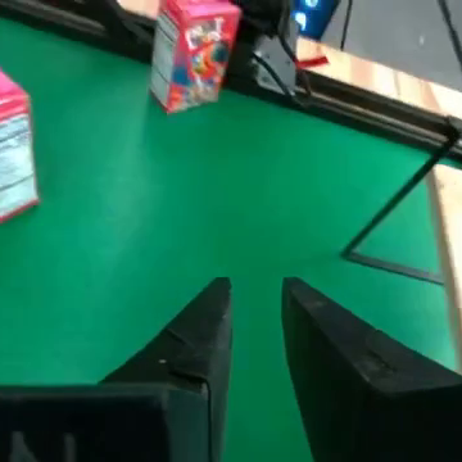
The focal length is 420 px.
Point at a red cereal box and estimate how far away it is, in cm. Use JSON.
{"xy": [195, 31], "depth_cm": 41.2}
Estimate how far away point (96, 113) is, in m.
0.46
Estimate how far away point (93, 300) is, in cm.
34.5
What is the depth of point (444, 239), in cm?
28.4
